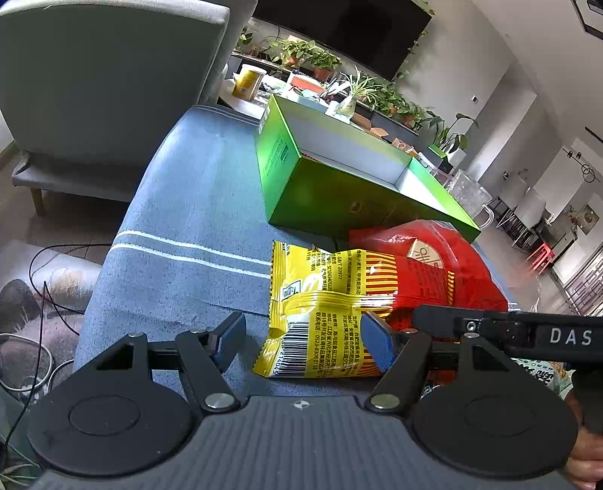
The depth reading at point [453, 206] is 37.4 centimeters.
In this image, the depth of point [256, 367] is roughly 14.8 centimeters.
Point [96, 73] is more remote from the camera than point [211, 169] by 6.4 centimeters.
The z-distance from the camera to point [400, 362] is 7.8 centimeters.
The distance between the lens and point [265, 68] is 197.2 centimeters.
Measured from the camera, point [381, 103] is 243.1 centimeters away.
